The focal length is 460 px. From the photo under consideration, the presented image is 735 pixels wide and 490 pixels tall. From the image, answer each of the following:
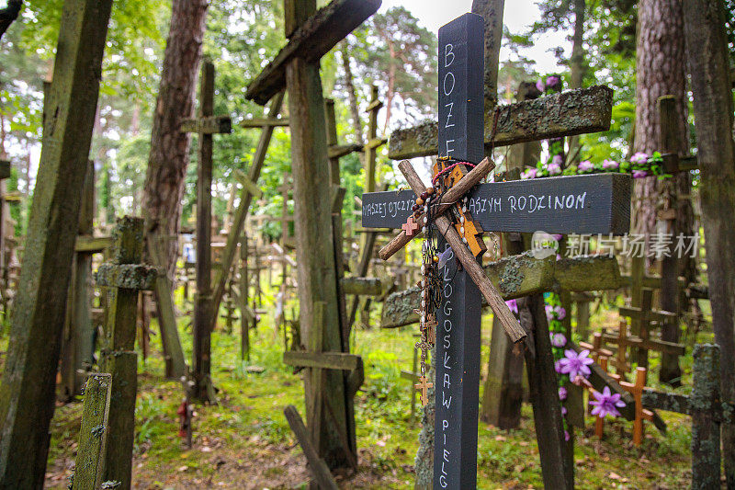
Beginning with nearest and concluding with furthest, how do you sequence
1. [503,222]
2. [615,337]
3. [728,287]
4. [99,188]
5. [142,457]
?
[503,222] < [728,287] < [142,457] < [615,337] < [99,188]

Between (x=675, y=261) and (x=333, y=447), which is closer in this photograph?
(x=333, y=447)

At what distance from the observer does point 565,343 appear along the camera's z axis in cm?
351

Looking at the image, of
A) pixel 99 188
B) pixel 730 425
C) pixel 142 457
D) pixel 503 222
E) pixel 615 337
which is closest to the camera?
pixel 503 222

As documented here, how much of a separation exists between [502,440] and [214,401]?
3089 mm

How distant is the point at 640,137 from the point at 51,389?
8774 mm

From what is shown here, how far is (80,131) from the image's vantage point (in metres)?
2.96

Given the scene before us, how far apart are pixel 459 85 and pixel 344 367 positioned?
2.13 meters

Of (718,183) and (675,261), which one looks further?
(675,261)

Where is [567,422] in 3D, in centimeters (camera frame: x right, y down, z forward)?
(140, 124, 324)

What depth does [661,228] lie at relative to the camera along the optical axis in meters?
6.24

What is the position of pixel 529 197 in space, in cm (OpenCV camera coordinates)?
(56, -16, 158)

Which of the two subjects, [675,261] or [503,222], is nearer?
[503,222]

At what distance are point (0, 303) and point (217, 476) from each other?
7.61 m

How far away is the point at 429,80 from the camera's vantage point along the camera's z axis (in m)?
19.8

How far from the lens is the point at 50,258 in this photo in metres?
2.86

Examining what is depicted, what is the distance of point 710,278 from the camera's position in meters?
3.44

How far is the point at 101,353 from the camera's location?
2600 millimetres

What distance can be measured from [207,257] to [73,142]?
2.46 meters

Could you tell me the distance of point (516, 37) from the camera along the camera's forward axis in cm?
358

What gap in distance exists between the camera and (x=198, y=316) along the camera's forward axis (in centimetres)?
526

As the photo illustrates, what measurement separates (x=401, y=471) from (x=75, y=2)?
13.5 ft

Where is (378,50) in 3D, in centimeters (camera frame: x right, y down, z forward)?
(44, -809, 1916)
